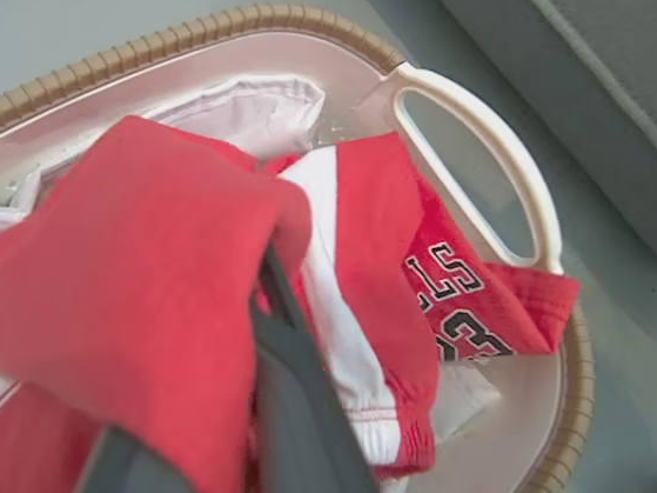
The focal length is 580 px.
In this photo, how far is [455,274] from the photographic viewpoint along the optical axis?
26.3 centimetres

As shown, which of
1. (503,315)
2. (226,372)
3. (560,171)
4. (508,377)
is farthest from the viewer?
(560,171)

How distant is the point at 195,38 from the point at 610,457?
1.349 feet

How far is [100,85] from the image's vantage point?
21.5 centimetres

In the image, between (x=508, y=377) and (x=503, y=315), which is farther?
(x=508, y=377)

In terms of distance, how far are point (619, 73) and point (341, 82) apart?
192 mm

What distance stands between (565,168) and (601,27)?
0.547ft

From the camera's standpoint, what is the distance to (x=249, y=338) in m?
0.081

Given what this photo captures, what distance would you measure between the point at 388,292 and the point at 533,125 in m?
0.332

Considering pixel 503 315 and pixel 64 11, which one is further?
pixel 64 11

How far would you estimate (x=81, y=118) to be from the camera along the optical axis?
22.1cm

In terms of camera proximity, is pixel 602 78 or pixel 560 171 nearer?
pixel 602 78

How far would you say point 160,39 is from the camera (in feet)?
0.725

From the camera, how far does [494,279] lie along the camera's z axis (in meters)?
0.260

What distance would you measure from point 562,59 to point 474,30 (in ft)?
0.240

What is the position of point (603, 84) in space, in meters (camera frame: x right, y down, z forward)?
(0.166, -0.100, 0.381)

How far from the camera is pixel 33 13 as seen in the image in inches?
13.72

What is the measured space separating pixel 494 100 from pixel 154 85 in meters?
0.335

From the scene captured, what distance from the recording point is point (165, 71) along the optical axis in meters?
0.235

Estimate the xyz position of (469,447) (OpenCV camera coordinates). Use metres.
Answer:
(0.063, 0.091, 0.282)

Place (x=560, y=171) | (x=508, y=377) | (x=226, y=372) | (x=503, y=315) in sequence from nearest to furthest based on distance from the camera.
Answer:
(x=226, y=372) < (x=503, y=315) < (x=508, y=377) < (x=560, y=171)

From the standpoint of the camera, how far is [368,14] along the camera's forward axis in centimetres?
47.1

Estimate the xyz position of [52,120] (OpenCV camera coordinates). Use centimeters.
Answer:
(-10.8, -5.0, 20.9)
